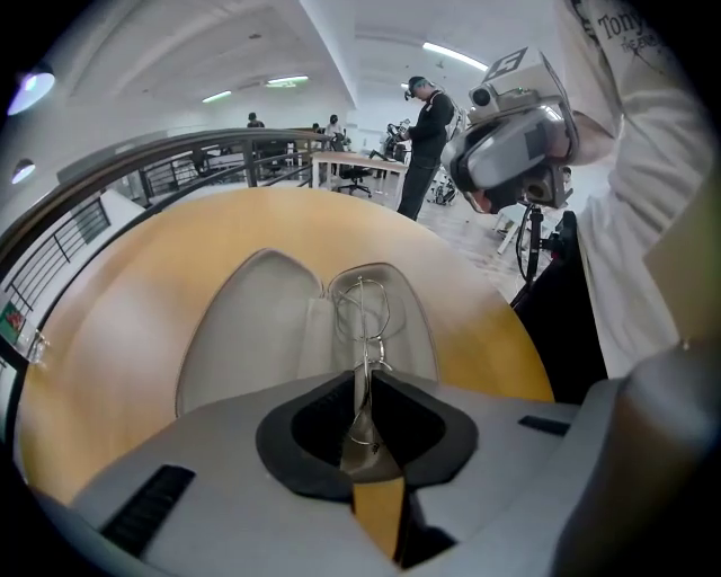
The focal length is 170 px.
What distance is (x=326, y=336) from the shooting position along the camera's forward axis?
0.510 ft

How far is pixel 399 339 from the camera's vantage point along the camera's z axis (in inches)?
6.46

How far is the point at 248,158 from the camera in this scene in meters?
0.908

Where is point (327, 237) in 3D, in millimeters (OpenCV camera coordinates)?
(-58, -91, 291)

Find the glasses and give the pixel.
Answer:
(363, 307)

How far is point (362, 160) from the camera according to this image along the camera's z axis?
4.609 feet

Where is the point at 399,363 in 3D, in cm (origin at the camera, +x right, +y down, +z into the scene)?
(3.7, 7.1, 15.0)

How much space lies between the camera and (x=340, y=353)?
0.492 feet

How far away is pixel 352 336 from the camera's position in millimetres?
164

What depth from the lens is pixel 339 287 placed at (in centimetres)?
20.1

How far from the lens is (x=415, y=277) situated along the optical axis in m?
0.245

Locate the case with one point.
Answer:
[242,334]
